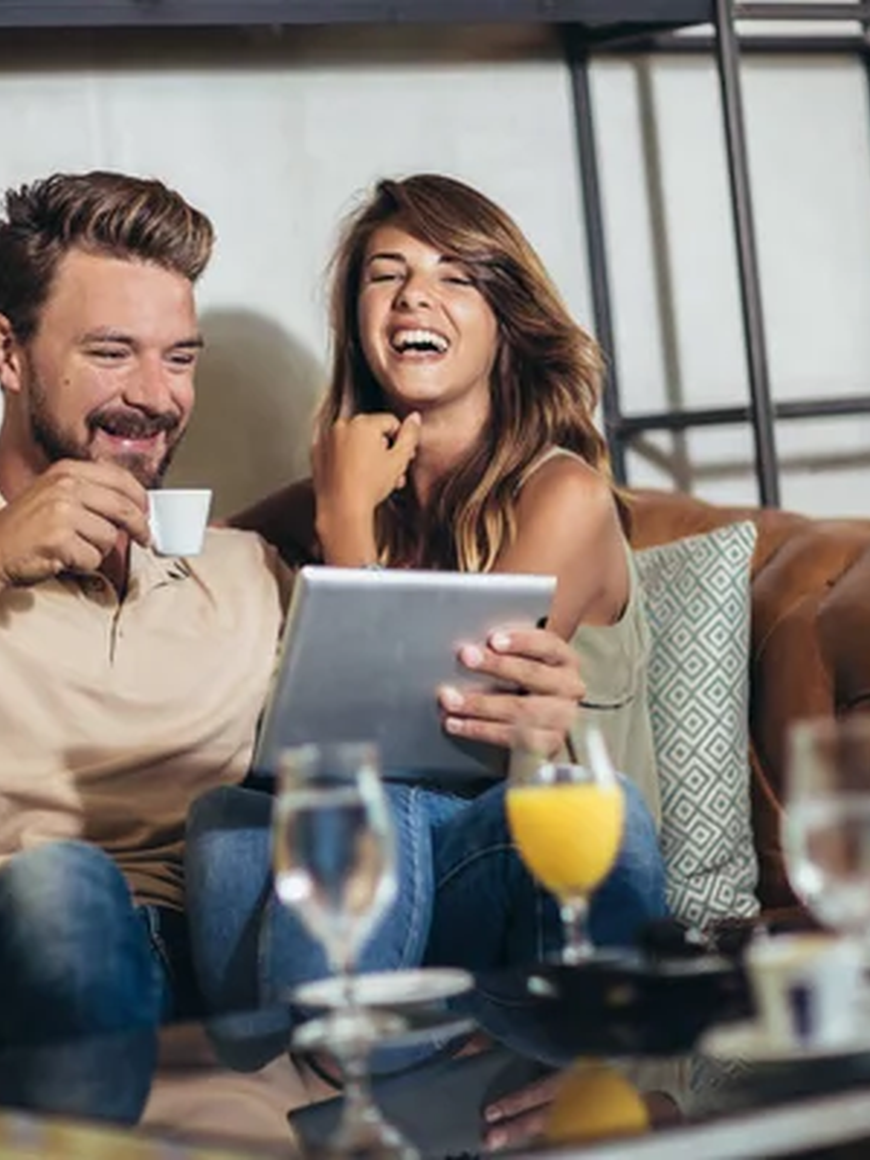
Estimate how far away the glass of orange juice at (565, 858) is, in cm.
174.7
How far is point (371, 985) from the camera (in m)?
1.684
